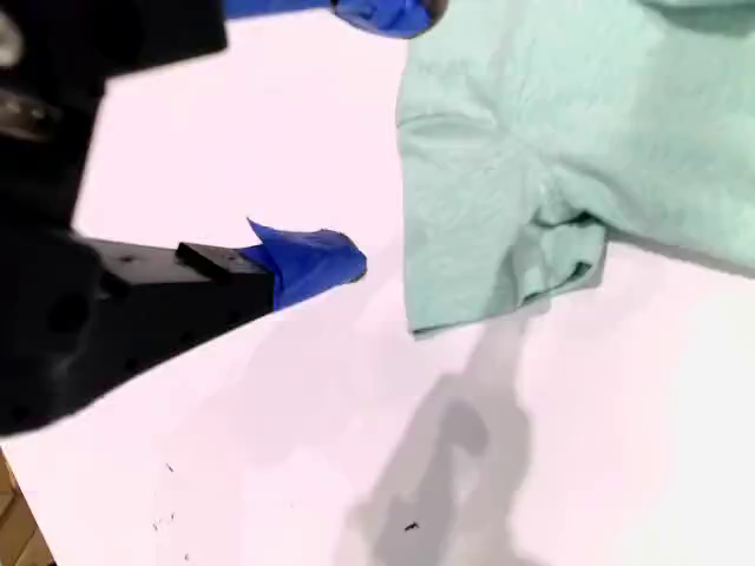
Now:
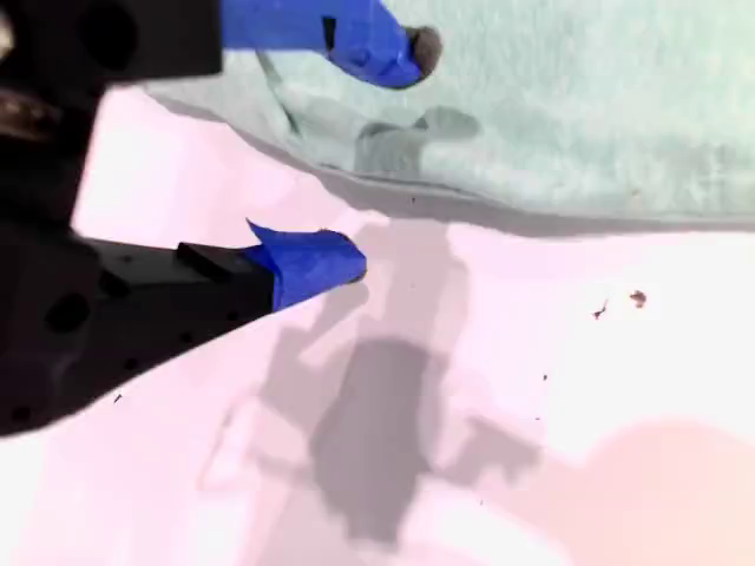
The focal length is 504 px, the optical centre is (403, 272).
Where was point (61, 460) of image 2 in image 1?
[333, 542]
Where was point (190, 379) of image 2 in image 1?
[533, 502]
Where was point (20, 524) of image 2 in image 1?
out of view
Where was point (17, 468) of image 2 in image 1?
[270, 530]
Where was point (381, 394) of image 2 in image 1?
out of view
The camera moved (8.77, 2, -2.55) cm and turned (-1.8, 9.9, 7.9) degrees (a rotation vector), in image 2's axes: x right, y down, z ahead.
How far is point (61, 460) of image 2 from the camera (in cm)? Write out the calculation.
Match in image 1: (333, 542)
Lens distortion: too large to triangulate
Depth ≈ 19.4 cm
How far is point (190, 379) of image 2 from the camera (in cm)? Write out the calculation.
Match in image 1: (533, 502)
Lens distortion: too large to triangulate
Depth ≈ 16.7 cm
